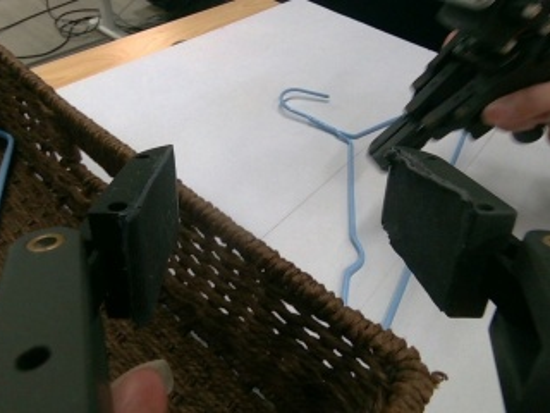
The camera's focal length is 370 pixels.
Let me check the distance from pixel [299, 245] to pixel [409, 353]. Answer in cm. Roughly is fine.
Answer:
About 18 cm apart.
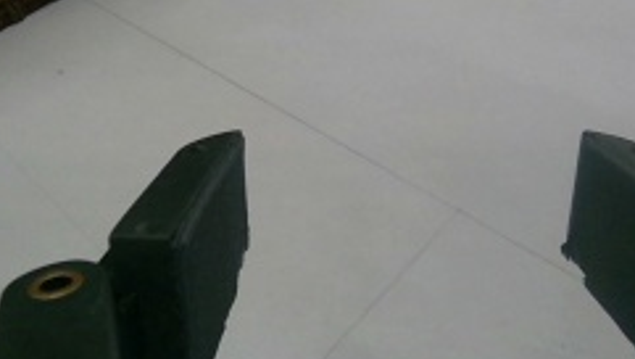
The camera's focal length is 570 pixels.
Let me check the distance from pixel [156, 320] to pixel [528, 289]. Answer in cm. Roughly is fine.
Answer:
About 13 cm apart.
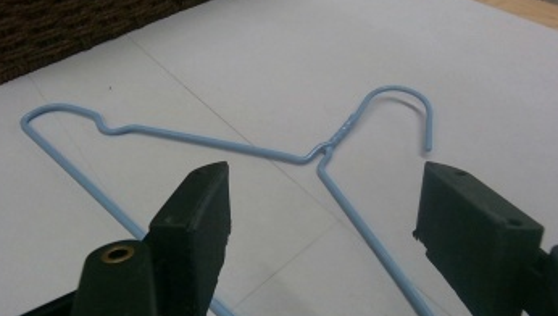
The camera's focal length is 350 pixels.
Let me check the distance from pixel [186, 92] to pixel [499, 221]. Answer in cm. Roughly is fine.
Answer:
About 26 cm apart.
